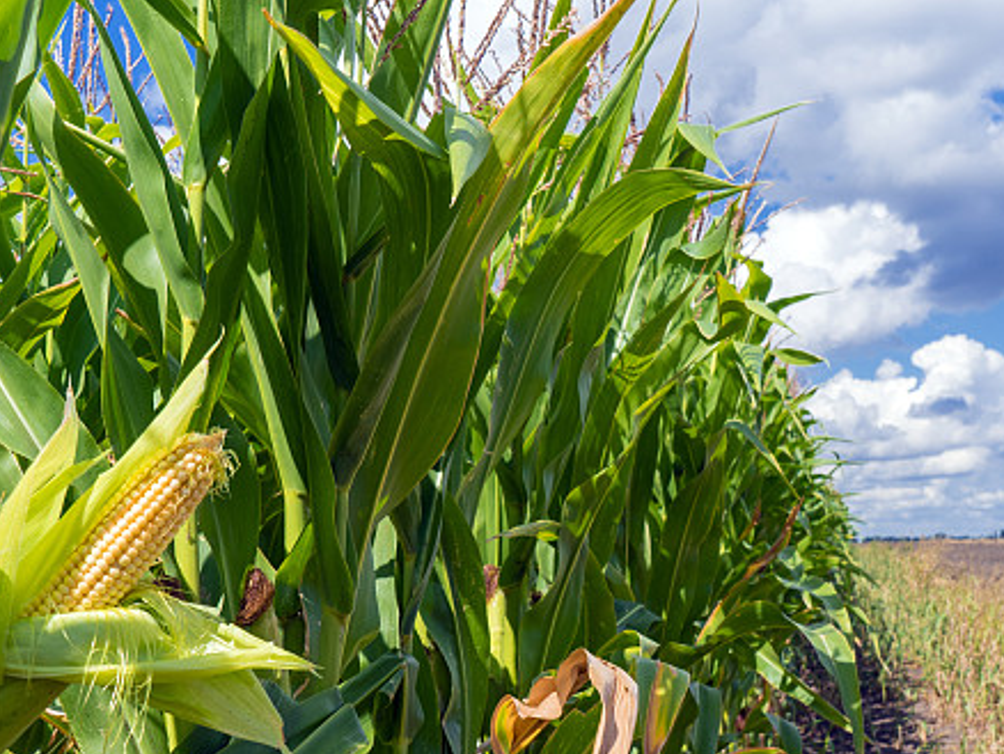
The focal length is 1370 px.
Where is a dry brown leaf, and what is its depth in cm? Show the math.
Location: (555, 704)
Opposite edges: (493, 711), (633, 727)
Size in the image = √((633 - 493)² + (727 - 711)²) = 141 px
Actual size ≈ 11.7 cm
Depth = focal length · actual size / size in the image = 1370 · 11.7 / 141 = 113.7 cm
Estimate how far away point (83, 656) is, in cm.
74.1
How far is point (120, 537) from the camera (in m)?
0.768
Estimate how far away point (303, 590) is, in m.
1.097
